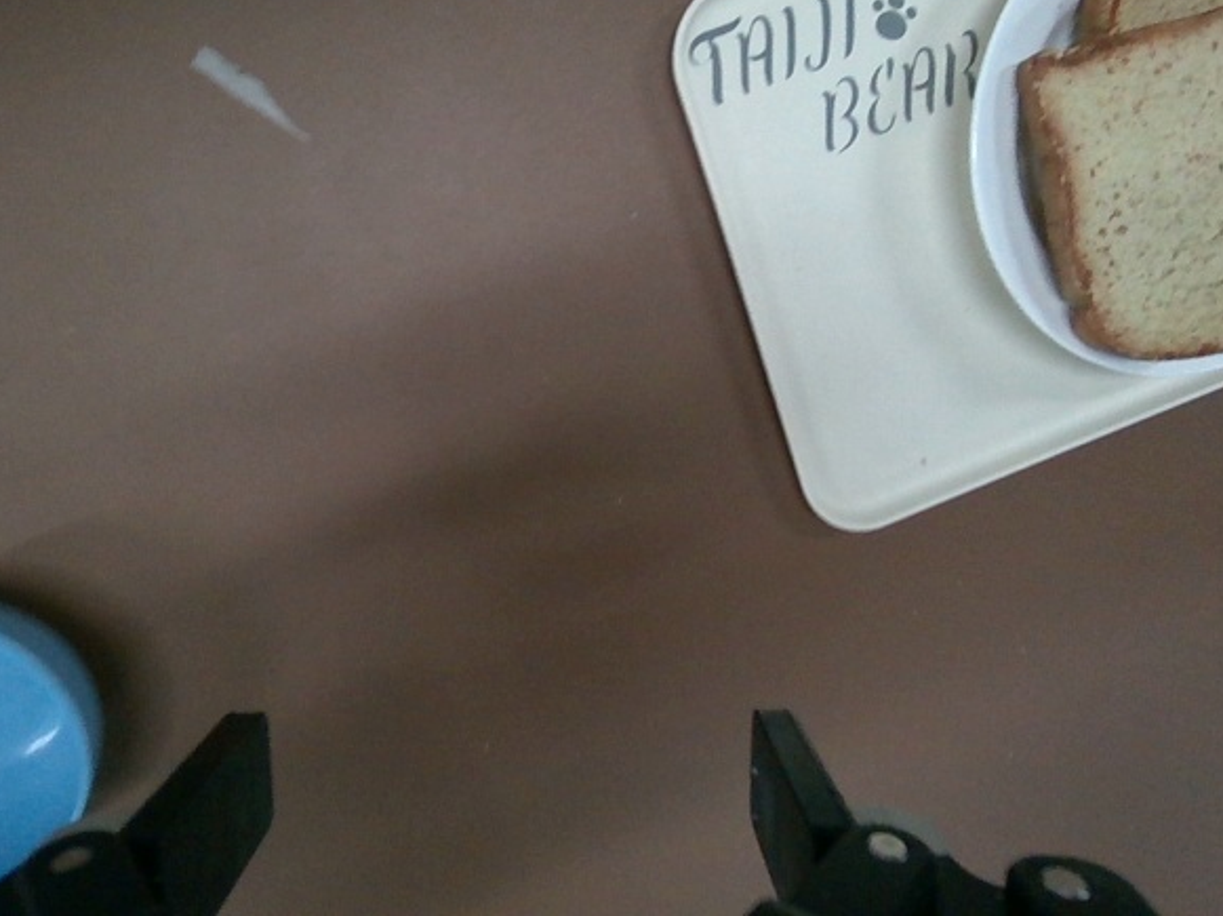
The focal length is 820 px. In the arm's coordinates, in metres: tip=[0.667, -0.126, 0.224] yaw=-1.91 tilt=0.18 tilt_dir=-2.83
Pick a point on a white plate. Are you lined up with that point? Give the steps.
White plate: pixel (1043, 5)
Spot straight below the gripper: (488, 445)
Error right in the image ≈ 0.251 m
Error up in the image ≈ 0.188 m
Image right, in the arm's axes = (cos(yaw), sin(yaw)) = (cos(-1.91), sin(-1.91)) = (-0.333, -0.943)
Image up, in the arm's axes = (-sin(yaw), cos(yaw)) = (0.943, -0.333)
Move = error right × image right + error up × image up = 0.251 × (-0.333, -0.943) + 0.188 × (0.943, -0.333) = (0.094, -0.299) m
Goal = tip + move = (0.667, -0.126) + (0.094, -0.299) = (0.761, -0.425) m
Length of the move = √(0.094² + (-0.299)²) = 0.313 m
Lined up (within 0.02 m)? 0.313 ≥ 0.02, so no
